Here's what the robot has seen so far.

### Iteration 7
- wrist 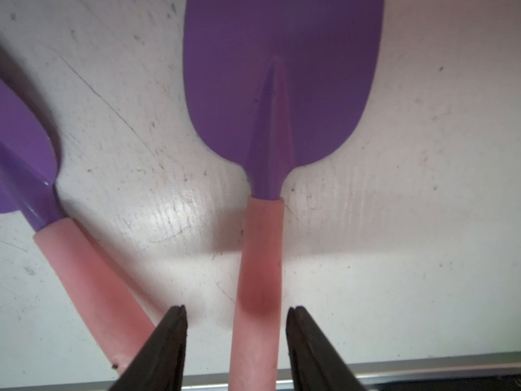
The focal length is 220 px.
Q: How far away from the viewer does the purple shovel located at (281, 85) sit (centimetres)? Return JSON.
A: {"value_cm": 8.9}
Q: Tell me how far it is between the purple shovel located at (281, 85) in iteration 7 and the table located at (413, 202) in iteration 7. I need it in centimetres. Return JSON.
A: {"value_cm": 8.5}
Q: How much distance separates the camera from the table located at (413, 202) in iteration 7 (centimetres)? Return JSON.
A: {"value_cm": 11.6}

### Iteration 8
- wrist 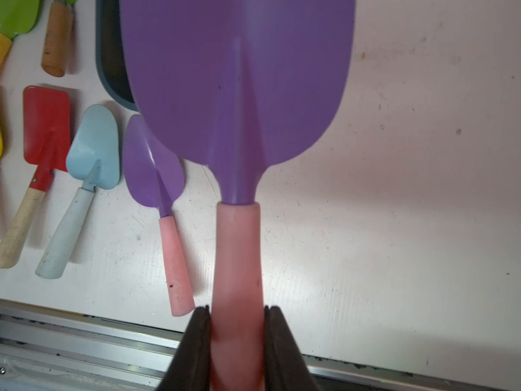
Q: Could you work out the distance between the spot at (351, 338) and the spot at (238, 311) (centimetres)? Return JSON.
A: {"value_cm": 24.2}
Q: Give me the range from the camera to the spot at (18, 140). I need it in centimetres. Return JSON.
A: {"value_cm": 26.0}
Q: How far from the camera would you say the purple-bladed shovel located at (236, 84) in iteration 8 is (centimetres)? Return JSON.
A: {"value_cm": 8.1}
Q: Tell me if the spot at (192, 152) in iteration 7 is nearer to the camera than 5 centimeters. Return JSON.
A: {"value": false}
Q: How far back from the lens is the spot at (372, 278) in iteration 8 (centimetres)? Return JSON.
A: {"value_cm": 26.1}
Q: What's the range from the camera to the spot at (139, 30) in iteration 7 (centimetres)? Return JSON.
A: {"value_cm": 8.2}
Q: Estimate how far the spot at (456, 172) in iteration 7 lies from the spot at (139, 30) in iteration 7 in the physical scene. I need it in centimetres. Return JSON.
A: {"value_cm": 15.1}
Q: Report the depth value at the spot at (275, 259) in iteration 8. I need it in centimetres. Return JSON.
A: {"value_cm": 26.1}
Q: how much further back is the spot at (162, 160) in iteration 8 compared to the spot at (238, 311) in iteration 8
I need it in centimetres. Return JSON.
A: {"value_cm": 17.7}
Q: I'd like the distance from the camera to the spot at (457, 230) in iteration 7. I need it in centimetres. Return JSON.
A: {"value_cm": 12.4}
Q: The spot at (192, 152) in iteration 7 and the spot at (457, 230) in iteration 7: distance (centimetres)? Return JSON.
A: {"value_cm": 14.2}
